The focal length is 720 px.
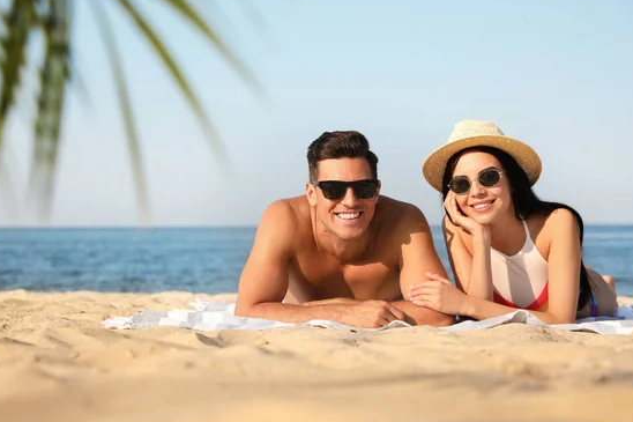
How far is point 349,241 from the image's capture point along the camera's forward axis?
4.77m

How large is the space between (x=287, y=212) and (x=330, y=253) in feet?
1.41

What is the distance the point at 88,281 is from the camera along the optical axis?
57.5ft

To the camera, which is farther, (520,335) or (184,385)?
(520,335)

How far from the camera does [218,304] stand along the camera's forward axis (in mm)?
6078

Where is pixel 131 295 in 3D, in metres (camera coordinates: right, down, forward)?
(-2.13, 0.97, 8.27)

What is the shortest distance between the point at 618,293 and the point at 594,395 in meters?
13.3

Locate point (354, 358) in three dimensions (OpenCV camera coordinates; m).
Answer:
(0.15, 0.59, 2.88)

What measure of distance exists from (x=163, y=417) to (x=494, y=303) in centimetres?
305

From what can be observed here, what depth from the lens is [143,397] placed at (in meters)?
2.21

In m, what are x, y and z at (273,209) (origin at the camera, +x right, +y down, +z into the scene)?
(-0.29, -0.01, 4.84)

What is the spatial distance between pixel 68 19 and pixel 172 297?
7.13m

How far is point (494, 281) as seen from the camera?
4915 millimetres

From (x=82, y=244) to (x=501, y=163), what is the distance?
38618 millimetres

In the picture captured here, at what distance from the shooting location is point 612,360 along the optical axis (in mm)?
2824

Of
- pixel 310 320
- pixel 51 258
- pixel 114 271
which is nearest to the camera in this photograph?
pixel 310 320

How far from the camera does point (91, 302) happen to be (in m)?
6.96

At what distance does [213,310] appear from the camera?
5.80m

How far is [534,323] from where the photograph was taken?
4.30 m

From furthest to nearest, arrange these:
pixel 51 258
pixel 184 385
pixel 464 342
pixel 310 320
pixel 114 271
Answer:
pixel 51 258, pixel 114 271, pixel 310 320, pixel 464 342, pixel 184 385

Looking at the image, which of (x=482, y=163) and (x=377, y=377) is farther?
(x=482, y=163)

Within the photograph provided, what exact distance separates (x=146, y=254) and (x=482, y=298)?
26.3 metres

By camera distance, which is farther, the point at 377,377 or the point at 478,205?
the point at 478,205
